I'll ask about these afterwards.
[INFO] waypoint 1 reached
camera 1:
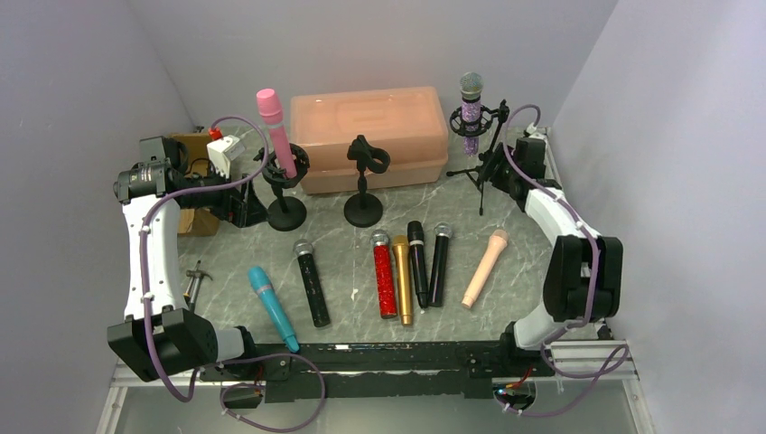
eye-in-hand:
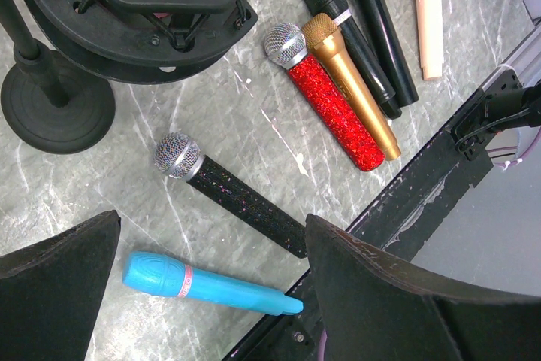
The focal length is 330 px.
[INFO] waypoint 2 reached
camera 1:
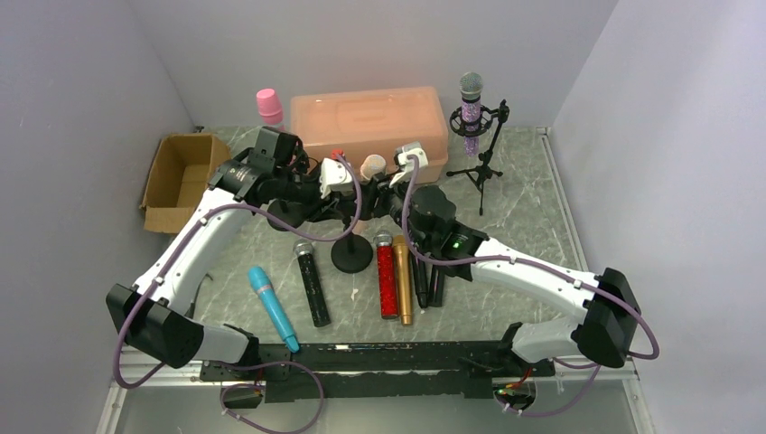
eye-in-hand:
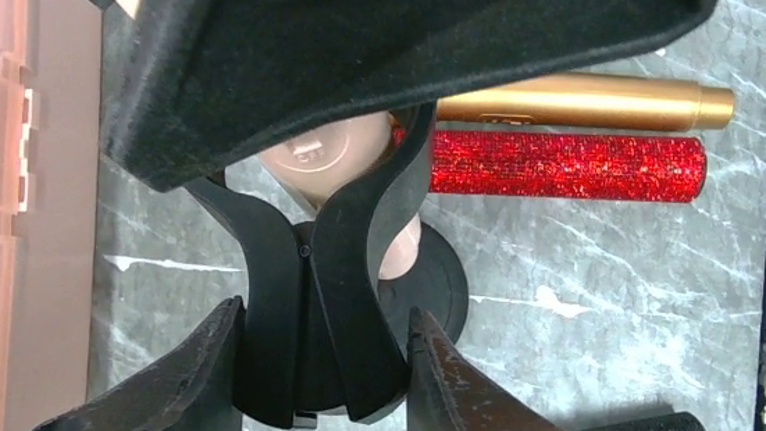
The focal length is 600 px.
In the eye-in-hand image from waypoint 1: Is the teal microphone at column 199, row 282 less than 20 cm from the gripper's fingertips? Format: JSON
{"estimate": false}
